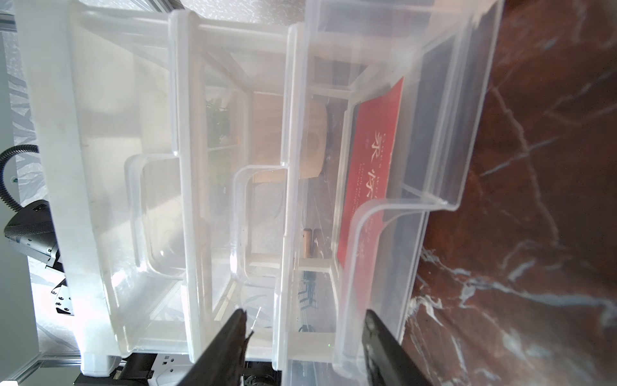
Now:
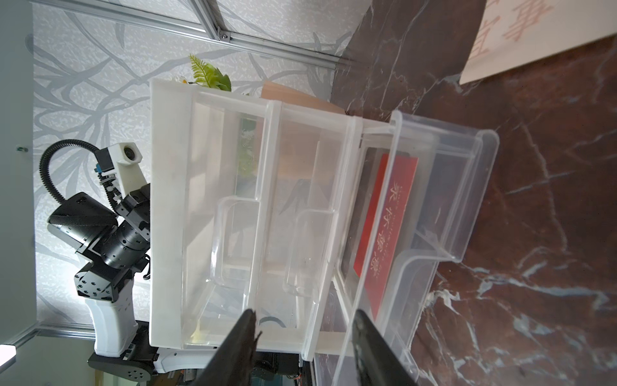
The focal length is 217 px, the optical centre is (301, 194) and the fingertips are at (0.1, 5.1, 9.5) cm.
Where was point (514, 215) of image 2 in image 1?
[492, 202]
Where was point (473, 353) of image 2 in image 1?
[461, 374]
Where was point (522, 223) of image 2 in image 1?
[501, 211]
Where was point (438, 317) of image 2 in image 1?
[422, 327]
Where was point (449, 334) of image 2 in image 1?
[434, 349]
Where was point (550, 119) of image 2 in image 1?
[524, 74]
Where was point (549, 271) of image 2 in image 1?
[540, 272]
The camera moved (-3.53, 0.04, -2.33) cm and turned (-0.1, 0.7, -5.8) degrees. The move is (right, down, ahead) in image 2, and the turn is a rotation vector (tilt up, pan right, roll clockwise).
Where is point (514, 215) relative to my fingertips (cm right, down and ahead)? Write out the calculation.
Match in image 1: (492, 202)
Lens distortion: small
Without the rotation = (492, 202) rotated by (0.1, -0.7, 5.8) degrees = (486, 220)
Shift in x = 486 − 514 = -28 px
Pixels from centre = 486 − 301 = 185 px
Depth = (focal length × move right − pixels from centre × move ahead) ÷ shift = (217 × (-3.53) − 185 × (-2.33)) ÷ (-28) = (-766.01 − (-431.05)) ÷ (-28) = -334.96 ÷ (-28) = 12.0 cm
Right of the camera = (x − centre x) × depth ÷ focal length = (514 − 301) × 12.0 ÷ 217 = 11.8 cm
Down from the camera = (y − centre y) × depth ÷ focal length = (215 − 194) × 12.0 ÷ 217 = 1.2 cm
Offset = (right, down, depth) − fingertips = (11.8, 1.2, 12.0) − (0.1, 5.1, 9.5) = (11.7, -3.9, 2.5) cm
Is that point where the fingertips would close? no
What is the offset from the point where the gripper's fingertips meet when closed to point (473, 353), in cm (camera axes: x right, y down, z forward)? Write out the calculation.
Match in image 1: (461, 374)
Lens distortion: small
Without the rotation = (461, 374) rotated by (0.1, -0.7, 5.8) degrees = (438, 387)
Shift in x = 438 − 473 = -35 px
Pixels from centre = 438 − 301 = 137 px
Depth = (focal length × move right − pixels from centre × move ahead) ÷ shift = (217 × (-3.53) − 137 × (-2.33)) ÷ (-35) = (-766.01 − (-319.21)) ÷ (-35) = -446.8 ÷ (-35) = 12.8 cm
Right of the camera ≈ 10.2 cm
Down from the camera ≈ 8.7 cm
Offset = (right, down, depth) − fingertips = (10.2, 8.7, 12.8) − (0.1, 5.1, 9.5) = (10.1, 3.6, 3.3) cm
Is that point where the fingertips would close? no
